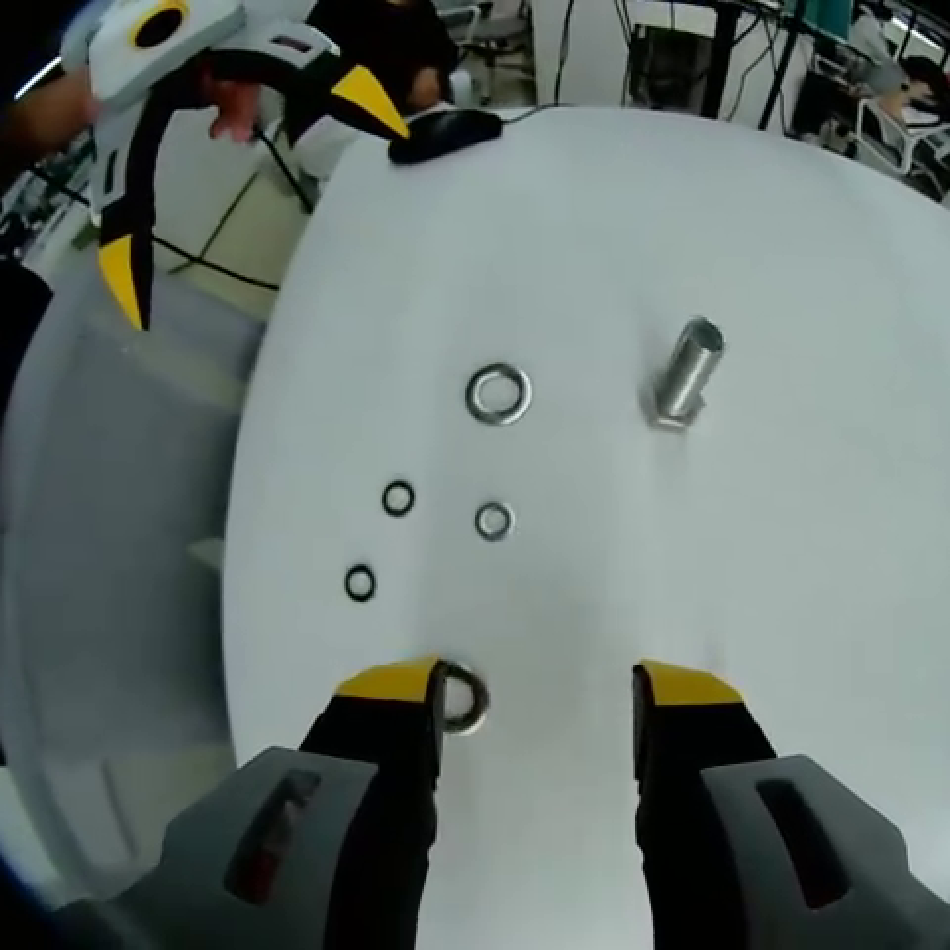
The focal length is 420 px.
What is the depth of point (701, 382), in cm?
16.8
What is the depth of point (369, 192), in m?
0.284
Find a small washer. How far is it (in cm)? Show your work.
Position in the image: (499, 371)
Opposite edges: (466, 393), (531, 393)
Apparent size = 531 − 466 = 65 px
True size ≈ 3.5 cm
Distance = focal length × true size / apparent size = 420 × 3.5 / 65 = 22.6 cm
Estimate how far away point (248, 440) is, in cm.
22.3
